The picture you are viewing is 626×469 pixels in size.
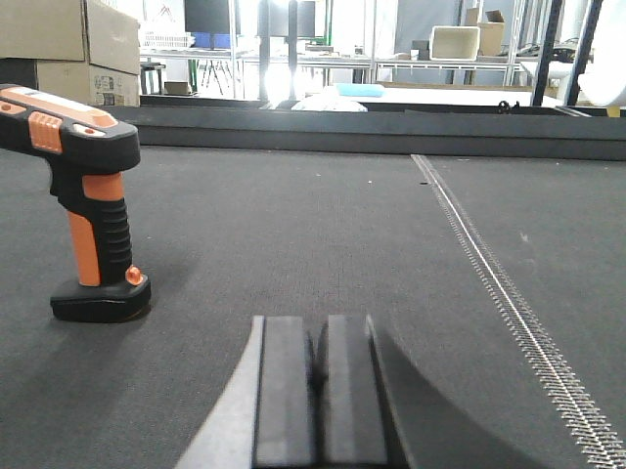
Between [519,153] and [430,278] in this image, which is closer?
[430,278]

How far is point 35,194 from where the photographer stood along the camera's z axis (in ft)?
2.33

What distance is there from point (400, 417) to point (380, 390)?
0.037ft

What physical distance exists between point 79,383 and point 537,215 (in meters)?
0.58

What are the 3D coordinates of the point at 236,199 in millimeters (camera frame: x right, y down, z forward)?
(-109, -30, 709)

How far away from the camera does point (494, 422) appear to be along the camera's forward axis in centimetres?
30.9

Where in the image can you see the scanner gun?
[96,215]

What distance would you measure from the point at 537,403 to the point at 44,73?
3.475 feet

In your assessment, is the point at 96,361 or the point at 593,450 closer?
the point at 593,450

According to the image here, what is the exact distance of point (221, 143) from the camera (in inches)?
39.71

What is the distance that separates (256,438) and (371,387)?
0.02m

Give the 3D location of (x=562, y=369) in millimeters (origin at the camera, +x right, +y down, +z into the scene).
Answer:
(184, 109, 358)

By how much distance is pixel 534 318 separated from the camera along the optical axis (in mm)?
422

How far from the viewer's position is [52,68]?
3.284 feet

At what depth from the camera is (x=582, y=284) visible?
48.0 centimetres

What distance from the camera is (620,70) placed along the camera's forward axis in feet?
4.48

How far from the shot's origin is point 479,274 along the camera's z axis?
1.634 ft

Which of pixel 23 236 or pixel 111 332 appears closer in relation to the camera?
pixel 111 332
